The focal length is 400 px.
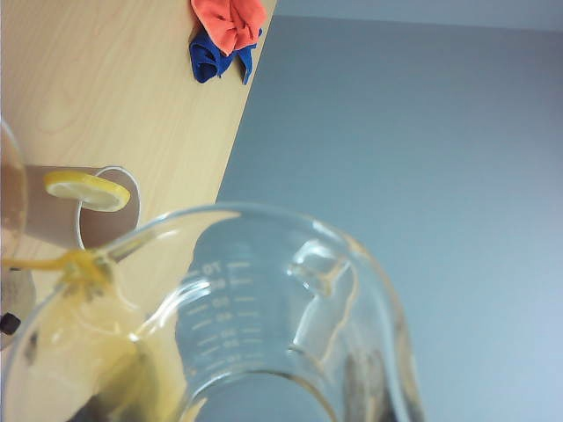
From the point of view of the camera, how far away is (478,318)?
1.42 m

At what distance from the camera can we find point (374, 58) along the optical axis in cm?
222.2

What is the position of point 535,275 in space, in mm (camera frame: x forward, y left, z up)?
(1438, -890, -236)

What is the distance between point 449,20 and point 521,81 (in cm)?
58.6

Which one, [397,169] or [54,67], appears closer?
[54,67]

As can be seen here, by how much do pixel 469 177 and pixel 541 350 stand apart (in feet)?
2.34

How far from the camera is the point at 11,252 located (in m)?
0.34

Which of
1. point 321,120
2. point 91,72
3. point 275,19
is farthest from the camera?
point 275,19

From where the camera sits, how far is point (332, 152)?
1973 millimetres

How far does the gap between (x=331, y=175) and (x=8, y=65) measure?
1.66 metres

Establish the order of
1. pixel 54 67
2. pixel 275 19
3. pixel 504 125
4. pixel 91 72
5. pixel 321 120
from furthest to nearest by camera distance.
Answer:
pixel 275 19 → pixel 321 120 → pixel 504 125 → pixel 91 72 → pixel 54 67

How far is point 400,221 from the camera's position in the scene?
1.69 meters

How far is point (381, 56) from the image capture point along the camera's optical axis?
2213 millimetres

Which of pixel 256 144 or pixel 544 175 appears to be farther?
pixel 256 144

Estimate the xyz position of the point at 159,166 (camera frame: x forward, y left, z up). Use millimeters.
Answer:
(540, 171, 58)

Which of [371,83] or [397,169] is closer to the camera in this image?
[397,169]

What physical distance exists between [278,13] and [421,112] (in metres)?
1.18

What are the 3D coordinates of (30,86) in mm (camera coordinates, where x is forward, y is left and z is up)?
(329, 210, 101)

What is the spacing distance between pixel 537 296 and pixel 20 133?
5.171ft

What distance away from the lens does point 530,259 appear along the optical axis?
4.822 feet

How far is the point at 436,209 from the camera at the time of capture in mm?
1672

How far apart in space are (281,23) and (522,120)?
153.6 cm

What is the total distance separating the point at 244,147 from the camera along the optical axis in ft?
6.97
